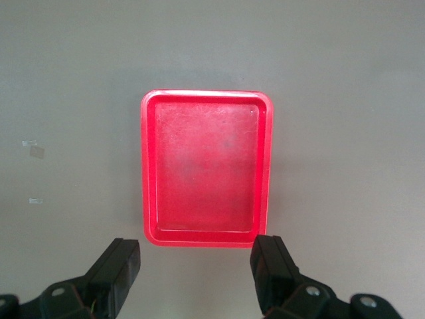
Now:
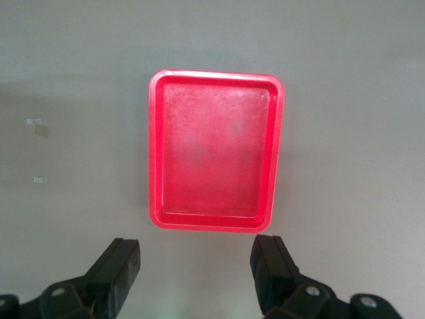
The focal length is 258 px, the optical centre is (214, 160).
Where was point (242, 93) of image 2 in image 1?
[232, 109]
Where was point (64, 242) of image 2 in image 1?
[60, 262]
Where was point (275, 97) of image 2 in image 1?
[264, 112]
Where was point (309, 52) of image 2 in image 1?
[295, 68]
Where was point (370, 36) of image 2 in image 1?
[353, 51]
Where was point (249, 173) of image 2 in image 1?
[242, 188]
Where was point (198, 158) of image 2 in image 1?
[191, 174]
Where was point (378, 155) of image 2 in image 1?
[369, 165]
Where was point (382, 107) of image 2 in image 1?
[370, 119]
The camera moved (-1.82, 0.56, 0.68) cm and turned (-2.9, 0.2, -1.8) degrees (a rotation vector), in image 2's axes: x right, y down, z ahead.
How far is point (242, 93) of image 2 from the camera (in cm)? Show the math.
In image 1: (232, 109)
Lens distortion: small
Corrected for the turn = (232, 109) rotated by (2.9, -0.2, 1.8) degrees = (233, 96)
Shift in x = 233 - 242 = -9 px, too small to triangulate
Estimated depth ≈ 52.5 cm
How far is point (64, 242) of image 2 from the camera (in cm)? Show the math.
In image 1: (60, 262)
Lens distortion: small
Corrected for the turn = (60, 262) rotated by (2.9, -0.2, 1.8) degrees = (59, 243)
Shift in x = 59 - 64 = -5 px, too small to triangulate
Estimated depth ≈ 60.7 cm
